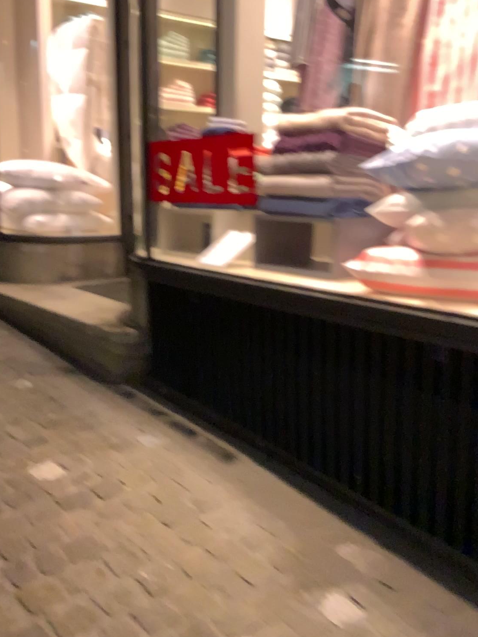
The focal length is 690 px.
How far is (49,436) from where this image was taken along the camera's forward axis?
8.40 ft

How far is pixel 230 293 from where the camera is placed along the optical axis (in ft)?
8.61

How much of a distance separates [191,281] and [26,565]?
1.31m

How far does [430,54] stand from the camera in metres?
2.55

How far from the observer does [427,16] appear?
257 cm

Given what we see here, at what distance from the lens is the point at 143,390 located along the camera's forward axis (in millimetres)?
3023

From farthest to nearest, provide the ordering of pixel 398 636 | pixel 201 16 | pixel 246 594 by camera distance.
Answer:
pixel 201 16 > pixel 246 594 > pixel 398 636

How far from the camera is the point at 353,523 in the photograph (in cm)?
206

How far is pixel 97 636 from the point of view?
1.57m

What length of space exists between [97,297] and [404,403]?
7.04ft

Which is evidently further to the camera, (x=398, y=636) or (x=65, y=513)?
(x=65, y=513)

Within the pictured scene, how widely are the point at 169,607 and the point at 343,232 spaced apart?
1413mm

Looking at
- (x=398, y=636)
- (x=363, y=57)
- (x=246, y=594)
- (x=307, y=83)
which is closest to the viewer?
(x=398, y=636)

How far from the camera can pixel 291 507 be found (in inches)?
84.8

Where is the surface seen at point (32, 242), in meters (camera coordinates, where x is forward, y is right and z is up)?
(4.24, -1.27, 0.47)

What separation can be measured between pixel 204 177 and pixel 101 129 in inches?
81.9

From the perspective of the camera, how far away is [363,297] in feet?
7.00

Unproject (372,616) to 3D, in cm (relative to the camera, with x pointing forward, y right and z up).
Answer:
(169, 33, -73)

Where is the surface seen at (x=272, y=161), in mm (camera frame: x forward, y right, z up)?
(2485, 119, 562)

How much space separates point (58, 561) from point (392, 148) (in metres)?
1.58

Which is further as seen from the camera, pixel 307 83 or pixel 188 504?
pixel 307 83

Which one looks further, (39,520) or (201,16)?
(201,16)

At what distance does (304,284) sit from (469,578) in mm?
1044
